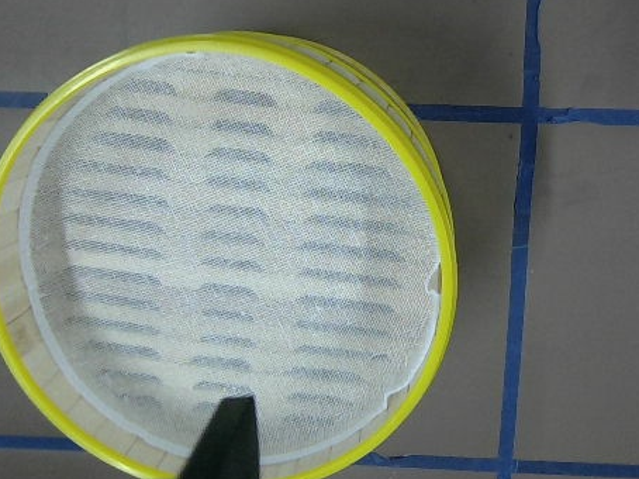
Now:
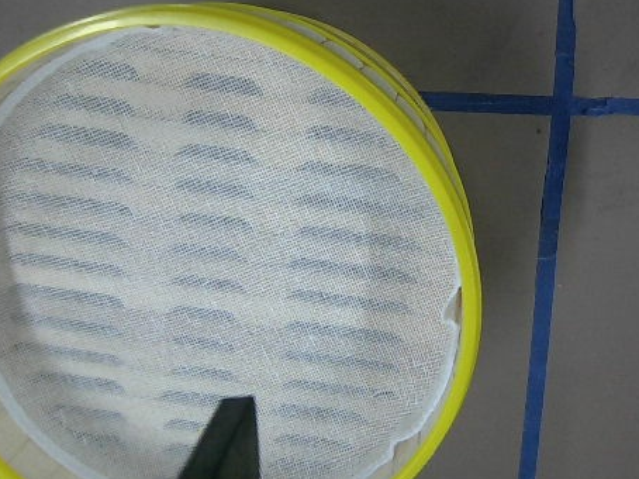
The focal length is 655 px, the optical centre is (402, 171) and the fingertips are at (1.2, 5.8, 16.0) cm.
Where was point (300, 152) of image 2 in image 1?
[308, 153]
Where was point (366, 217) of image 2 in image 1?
[363, 207]
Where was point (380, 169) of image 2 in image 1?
[374, 167]
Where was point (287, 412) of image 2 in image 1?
[298, 373]
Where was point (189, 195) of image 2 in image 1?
[216, 189]
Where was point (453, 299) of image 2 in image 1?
[434, 273]
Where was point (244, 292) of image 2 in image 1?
[262, 270]
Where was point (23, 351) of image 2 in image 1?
[75, 323]
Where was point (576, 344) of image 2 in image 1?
[547, 322]
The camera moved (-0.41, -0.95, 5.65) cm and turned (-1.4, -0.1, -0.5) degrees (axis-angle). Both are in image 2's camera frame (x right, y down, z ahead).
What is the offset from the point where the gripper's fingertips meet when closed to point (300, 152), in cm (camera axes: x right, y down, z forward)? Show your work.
Match in image 1: (308, 153)
Lens distortion: small
With the camera's turn undone = (308, 153) rotated by (1.4, 0.1, 0.5) degrees = (309, 136)
Disparity in y = 136 − 152 = -16 px
Pixels from centre = 136 − 171 = -35 px
Depth = (focal length × move down − pixels from centre × move ahead) / disparity = (655 × (-0.95) − (-35) × 5.65) / (-16) = (-622.25 − (-197.75)) / (-16) = -424.5 / (-16) = 26.5 cm
Right of the camera = (x − centre x) × depth / focal length = (300 − 402) × 26.5 / 655 = -4.1 cm
Down from the camera = (y − centre y) × depth / focal length = (152 − 171) × 26.5 / 655 = -0.8 cm
Offset = (right, down, depth) − fingertips = (-4.1, -0.8, 26.5) − (1.2, 5.8, 16.0) = (-5.3, -6.6, 10.5) cm
Would the fingertips close on that exact spot? no
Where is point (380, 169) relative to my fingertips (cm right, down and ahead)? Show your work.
Match in image 1: (374, 167)
Lens distortion: small, but there's too little parallax to triangulate reliably
Depth by eye ≈ 26.1 cm
Right of the camera = (x − centre x) × depth / focal length = (380 − 402) × 26.1 / 655 = -0.9 cm
Down from the camera = (y − centre y) × depth / focal length = (169 − 171) × 26.1 / 655 = -0.1 cm
Offset = (right, down, depth) − fingertips = (-0.9, -0.1, 26.1) − (1.2, 5.8, 16.0) = (-2.1, -5.9, 10.1) cm
Would the fingertips close on that exact spot? no
